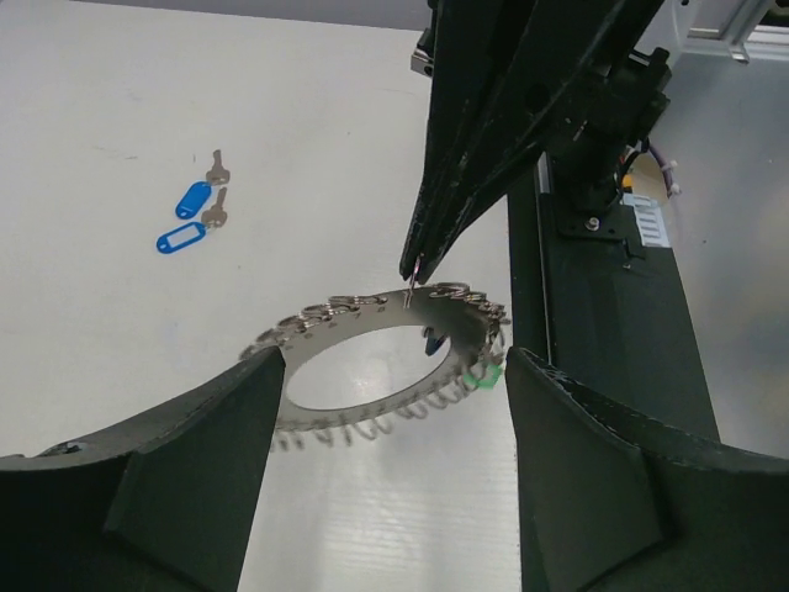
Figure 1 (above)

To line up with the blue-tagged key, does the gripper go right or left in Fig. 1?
left
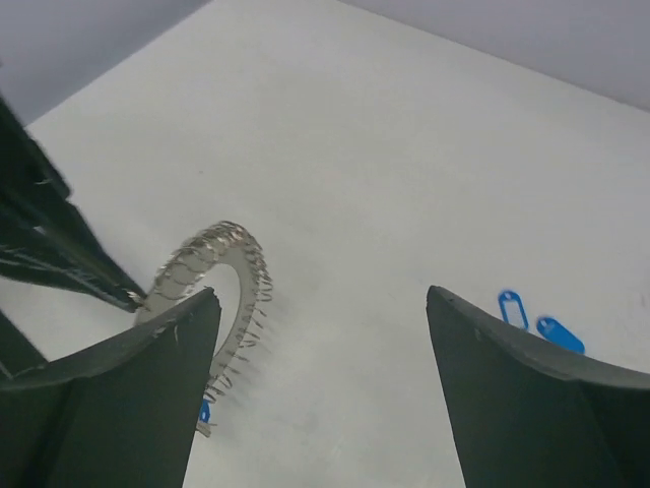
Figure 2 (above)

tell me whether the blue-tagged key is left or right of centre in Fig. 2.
right
